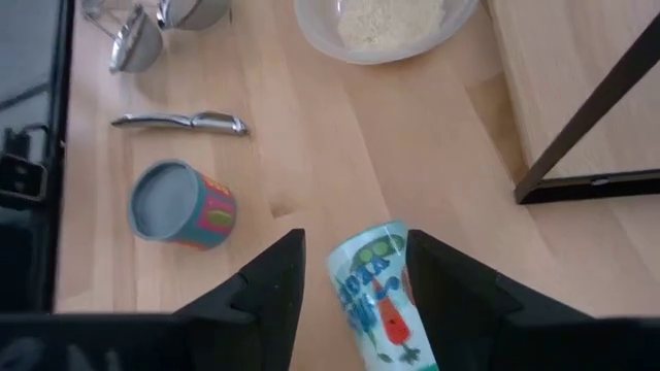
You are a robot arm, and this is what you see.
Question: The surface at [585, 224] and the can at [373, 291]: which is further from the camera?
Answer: surface at [585, 224]

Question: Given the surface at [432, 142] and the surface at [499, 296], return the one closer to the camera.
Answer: surface at [499, 296]

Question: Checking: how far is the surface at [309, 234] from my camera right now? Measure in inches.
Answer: 10.7

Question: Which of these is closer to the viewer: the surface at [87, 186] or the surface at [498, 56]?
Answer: surface at [498, 56]

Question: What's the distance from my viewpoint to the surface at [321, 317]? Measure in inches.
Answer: 9.8

